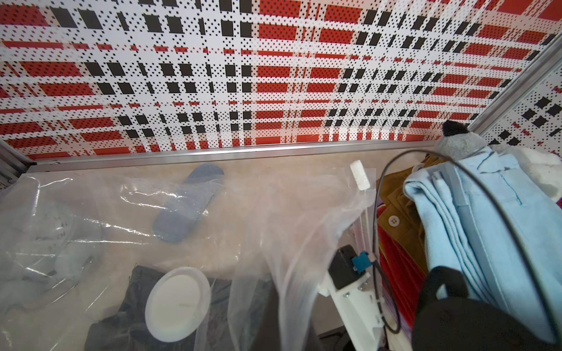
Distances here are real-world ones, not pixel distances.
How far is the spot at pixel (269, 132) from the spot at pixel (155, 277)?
380 millimeters
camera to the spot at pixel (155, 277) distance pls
301 millimeters
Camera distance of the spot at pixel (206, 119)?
460 millimeters
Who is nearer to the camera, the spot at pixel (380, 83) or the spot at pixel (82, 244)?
the spot at pixel (82, 244)
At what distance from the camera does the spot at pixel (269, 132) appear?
534 millimeters
